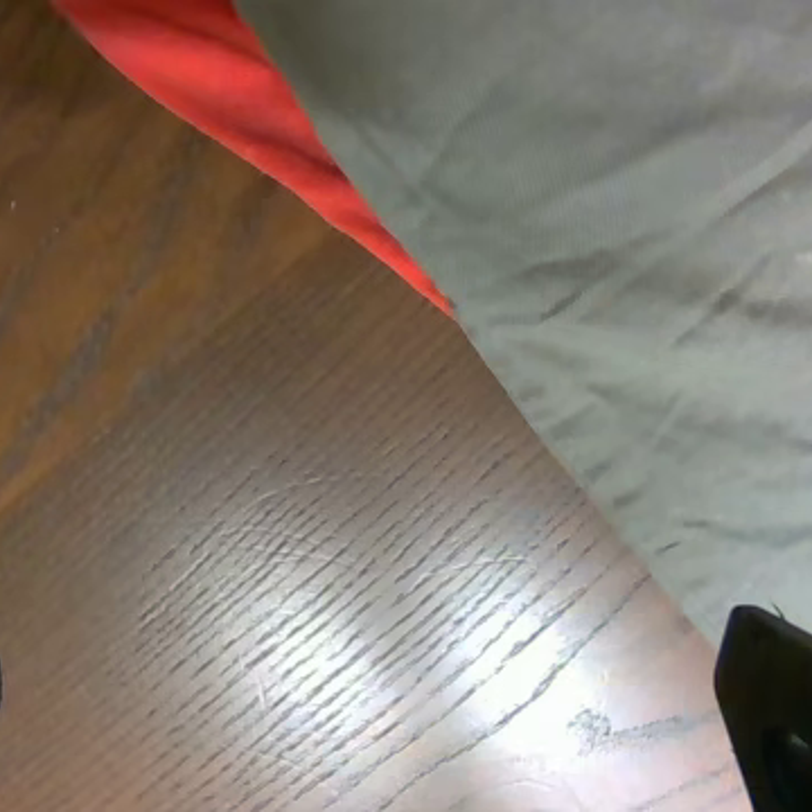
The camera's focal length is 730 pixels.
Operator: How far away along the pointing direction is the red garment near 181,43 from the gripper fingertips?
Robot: 13.1 centimetres
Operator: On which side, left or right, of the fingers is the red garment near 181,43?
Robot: Left
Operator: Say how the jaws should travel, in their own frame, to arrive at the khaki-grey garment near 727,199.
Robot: Right 9.9 centimetres, then up 4.0 centimetres, then forward 12.7 centimetres
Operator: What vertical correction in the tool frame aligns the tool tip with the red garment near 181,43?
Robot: Up 7.7 centimetres
